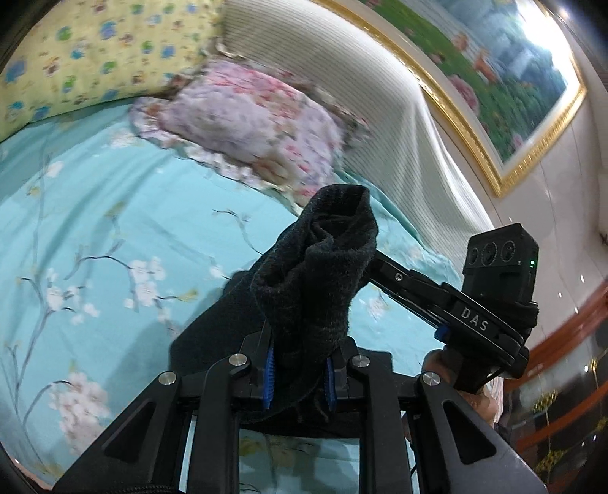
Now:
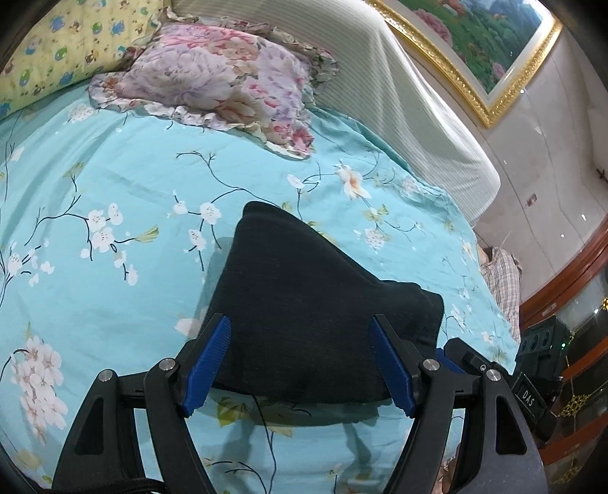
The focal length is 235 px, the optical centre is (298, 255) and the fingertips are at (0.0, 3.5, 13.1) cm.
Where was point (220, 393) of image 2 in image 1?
[241, 433]
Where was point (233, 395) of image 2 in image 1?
[252, 433]
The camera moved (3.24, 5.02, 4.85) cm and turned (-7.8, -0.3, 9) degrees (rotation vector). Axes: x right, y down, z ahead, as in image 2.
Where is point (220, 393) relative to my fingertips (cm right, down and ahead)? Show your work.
Match in image 1: (241, 433)
Lens distortion: too large to triangulate
Estimated depth ≈ 15.1 cm
Right of the camera ≈ -6.1 cm
Down from the camera ≈ 10.7 cm
From the fingertips = (right, down, depth) - fingertips = (-6.1, 10.7, 15.1) - (0.0, 3.5, 13.1) = (-6.1, 7.2, 2.0) cm
Would closing now pinch that exact spot? no
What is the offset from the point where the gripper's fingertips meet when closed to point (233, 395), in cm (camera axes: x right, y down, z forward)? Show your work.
Match in image 1: (252, 433)
Lens distortion: too large to triangulate
Estimated depth ≈ 15.6 cm
Right of the camera ≈ -5.1 cm
Down from the camera ≈ 11.0 cm
From the fingertips = (right, down, depth) - fingertips = (-5.1, 11.0, 15.6) - (0.0, 3.5, 13.1) = (-5.1, 7.5, 2.5) cm
Would closing now pinch that exact spot? no
